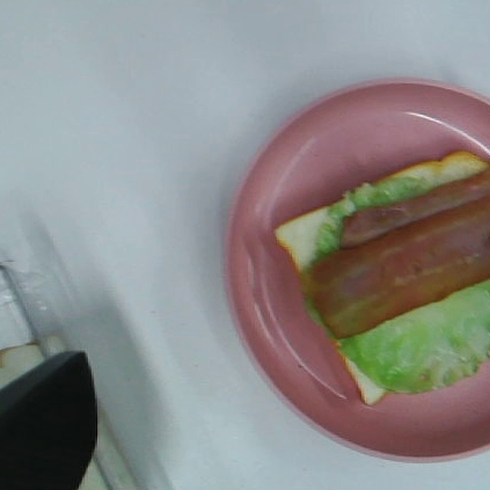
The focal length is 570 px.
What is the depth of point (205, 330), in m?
0.33
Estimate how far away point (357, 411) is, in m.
0.32
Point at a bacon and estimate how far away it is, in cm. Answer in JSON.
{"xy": [365, 284], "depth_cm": 30.6}
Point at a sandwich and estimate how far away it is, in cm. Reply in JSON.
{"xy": [417, 269], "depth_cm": 30.9}
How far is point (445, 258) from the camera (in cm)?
31.0
